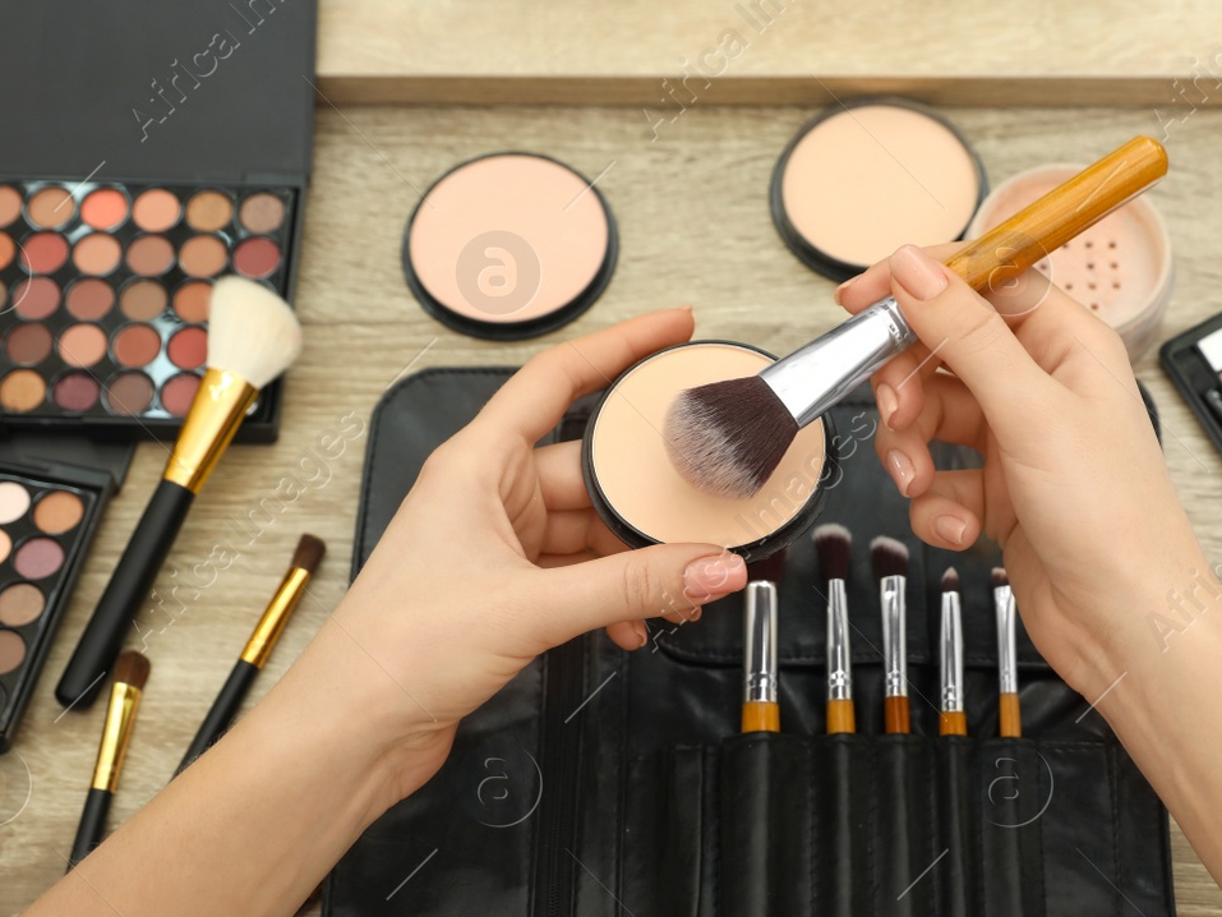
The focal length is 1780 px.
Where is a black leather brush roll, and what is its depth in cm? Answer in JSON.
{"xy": [750, 874], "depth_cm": 48.7}
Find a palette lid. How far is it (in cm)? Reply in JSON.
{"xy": [96, 40], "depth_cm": 58.7}
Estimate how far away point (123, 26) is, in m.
0.587
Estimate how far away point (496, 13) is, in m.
0.597
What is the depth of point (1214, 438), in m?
0.556
